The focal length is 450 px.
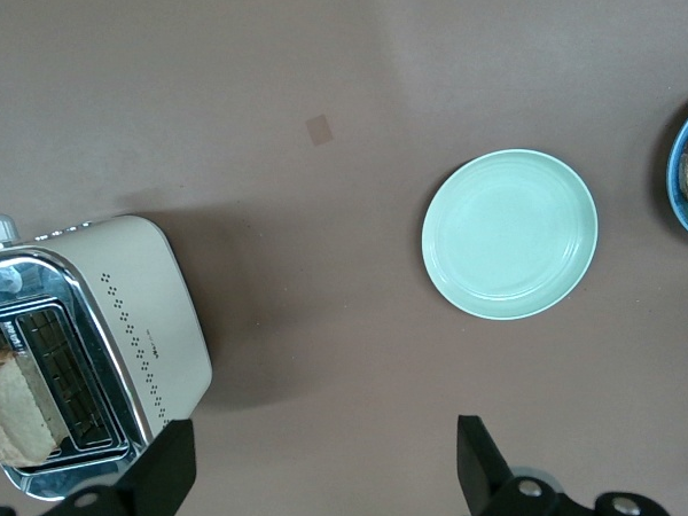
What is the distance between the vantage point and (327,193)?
523 millimetres

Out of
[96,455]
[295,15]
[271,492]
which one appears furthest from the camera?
[271,492]

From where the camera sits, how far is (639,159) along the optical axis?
19.31 inches

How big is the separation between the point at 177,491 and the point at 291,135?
0.427 meters

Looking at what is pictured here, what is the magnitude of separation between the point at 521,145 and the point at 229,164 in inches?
13.16

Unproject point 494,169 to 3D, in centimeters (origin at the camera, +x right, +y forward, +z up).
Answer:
(17.0, 49.4, 10.0)

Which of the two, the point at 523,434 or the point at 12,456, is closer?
the point at 12,456

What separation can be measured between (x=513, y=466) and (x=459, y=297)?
0.896 ft

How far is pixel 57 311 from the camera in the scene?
381 mm

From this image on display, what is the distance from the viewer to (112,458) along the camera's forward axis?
0.420 metres

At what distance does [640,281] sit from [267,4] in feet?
1.762

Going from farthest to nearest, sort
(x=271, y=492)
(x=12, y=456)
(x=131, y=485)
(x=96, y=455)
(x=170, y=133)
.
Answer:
(x=271, y=492), (x=170, y=133), (x=96, y=455), (x=12, y=456), (x=131, y=485)

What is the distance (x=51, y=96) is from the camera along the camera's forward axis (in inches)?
20.21

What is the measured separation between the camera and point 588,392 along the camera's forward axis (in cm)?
57.1

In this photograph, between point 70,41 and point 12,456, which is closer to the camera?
point 12,456

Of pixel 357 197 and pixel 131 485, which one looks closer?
pixel 131 485

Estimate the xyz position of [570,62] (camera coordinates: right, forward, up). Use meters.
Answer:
(0.244, 0.469, 0.211)

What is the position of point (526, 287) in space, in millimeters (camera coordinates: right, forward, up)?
(221, 530, -35)

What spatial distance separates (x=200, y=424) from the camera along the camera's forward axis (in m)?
0.621

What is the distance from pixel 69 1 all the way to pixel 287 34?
23.8cm

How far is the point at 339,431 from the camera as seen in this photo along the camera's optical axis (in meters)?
0.610

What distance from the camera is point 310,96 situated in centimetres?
49.5

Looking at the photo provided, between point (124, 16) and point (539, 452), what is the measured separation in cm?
74.3
